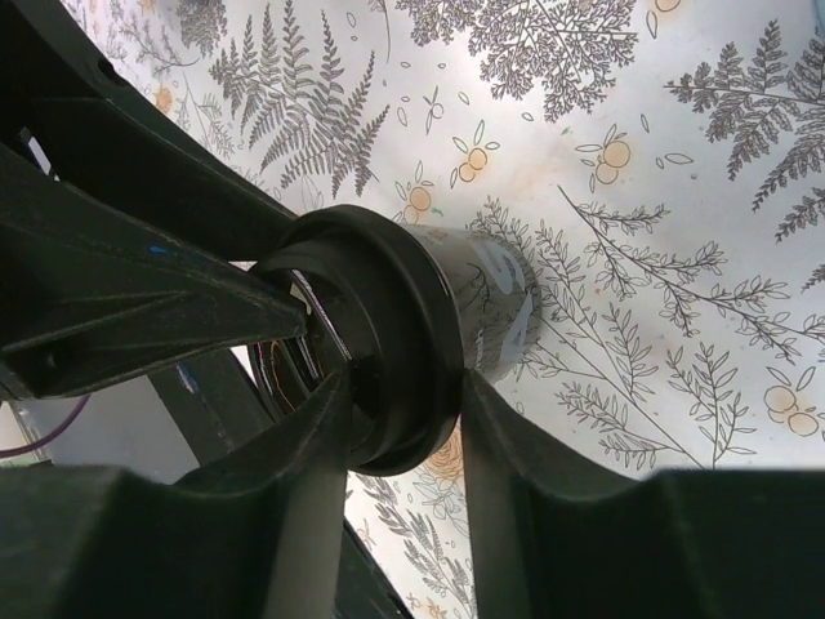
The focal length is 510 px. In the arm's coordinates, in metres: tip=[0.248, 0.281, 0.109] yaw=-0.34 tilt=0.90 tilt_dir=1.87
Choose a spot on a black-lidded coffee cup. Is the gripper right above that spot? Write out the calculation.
Black-lidded coffee cup: at (414, 303)
Where the gripper would land: (408, 380)
Error right in the picture: about 0.004 m
Error up in the picture: about 0.024 m
Picture right, in the arm's axes = (cos(yaw), sin(yaw)) = (cos(-0.34), sin(-0.34)) = (0.943, -0.333)
Picture up, in the arm's axes = (-sin(yaw), cos(yaw)) = (0.333, 0.943)
Move = error right * picture right + error up * picture up = 0.004 * (0.943, -0.333) + 0.024 * (0.333, 0.943) = (0.012, 0.021) m
New position = tip + move = (0.248, 0.281) + (0.012, 0.021) = (0.260, 0.302) m
Length of the move = sqrt(0.012^2 + 0.021^2) = 0.024 m
Lined up (within 0.02 m)? 0.024 >= 0.02, so no
